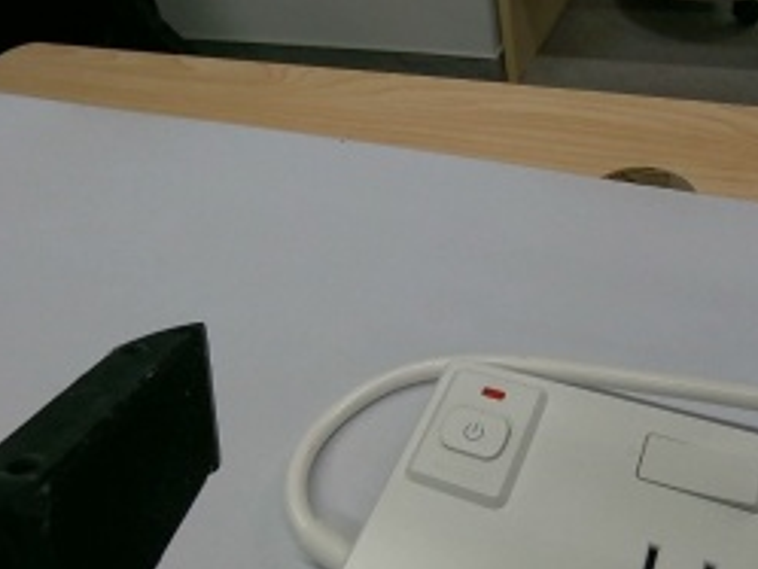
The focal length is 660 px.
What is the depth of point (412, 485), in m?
0.18
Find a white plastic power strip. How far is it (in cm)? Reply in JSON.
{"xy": [595, 537], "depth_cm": 16.0}
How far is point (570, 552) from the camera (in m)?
0.16
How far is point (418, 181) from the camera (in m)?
0.31
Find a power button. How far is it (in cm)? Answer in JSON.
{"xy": [476, 433], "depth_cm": 18.2}
